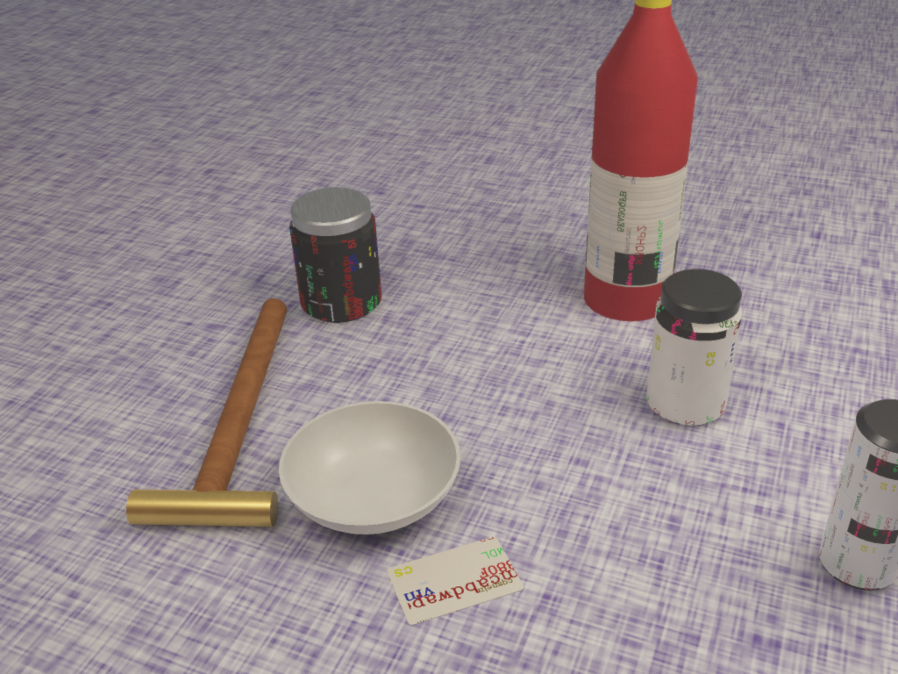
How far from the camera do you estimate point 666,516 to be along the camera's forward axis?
736 millimetres

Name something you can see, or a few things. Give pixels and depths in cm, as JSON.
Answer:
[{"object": "can", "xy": [865, 504], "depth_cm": 62.9}, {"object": "card", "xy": [453, 580], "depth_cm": 69.1}]

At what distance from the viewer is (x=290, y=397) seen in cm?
86.9

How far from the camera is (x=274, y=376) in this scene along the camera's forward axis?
0.894 m

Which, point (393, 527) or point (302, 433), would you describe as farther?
point (302, 433)

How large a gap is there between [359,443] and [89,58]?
3.746 feet

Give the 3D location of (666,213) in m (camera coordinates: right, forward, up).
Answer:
(0.200, 0.887, 0.113)

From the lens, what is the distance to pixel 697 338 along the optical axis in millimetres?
761

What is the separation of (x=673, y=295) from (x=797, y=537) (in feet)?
0.671

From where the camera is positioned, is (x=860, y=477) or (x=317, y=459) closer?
(x=860, y=477)

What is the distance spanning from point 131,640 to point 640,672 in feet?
1.121

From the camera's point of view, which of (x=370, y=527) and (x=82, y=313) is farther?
(x=82, y=313)

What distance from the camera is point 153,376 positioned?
901 millimetres

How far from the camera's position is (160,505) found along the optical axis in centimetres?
72.9

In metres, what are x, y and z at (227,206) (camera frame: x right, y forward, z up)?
(-0.269, 1.176, 0.158)

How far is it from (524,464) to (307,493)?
0.579ft

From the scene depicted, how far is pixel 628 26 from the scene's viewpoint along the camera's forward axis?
0.822 meters

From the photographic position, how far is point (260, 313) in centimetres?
94.0
